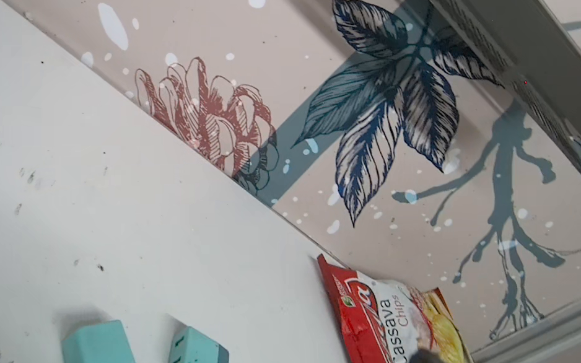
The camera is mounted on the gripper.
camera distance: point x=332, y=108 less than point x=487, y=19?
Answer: no
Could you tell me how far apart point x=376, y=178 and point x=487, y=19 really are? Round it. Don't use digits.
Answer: thirty-four centimetres
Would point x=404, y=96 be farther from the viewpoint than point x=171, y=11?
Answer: yes
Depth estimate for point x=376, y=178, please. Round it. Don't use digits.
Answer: seventy-three centimetres
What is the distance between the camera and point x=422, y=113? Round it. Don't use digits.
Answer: sixty-eight centimetres
